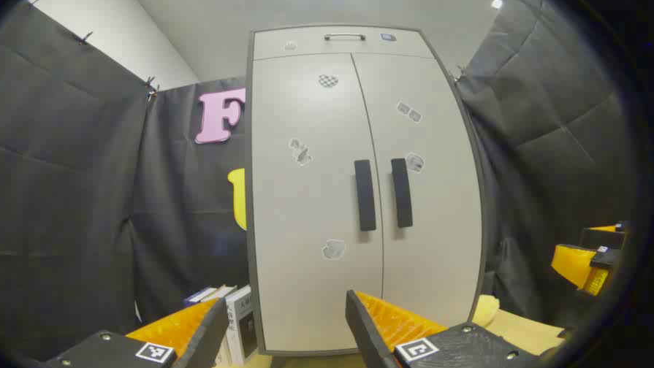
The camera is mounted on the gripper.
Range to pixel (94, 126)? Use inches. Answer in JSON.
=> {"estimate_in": 25.3}
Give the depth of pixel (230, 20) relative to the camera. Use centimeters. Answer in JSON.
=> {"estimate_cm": 176.8}
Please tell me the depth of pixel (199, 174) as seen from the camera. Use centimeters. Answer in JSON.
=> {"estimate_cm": 111.2}
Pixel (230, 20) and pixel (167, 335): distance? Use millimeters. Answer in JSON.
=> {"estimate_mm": 2836}
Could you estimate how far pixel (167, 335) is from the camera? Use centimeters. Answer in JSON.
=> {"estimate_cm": 7.3}
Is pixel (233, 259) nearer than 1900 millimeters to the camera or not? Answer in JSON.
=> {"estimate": true}
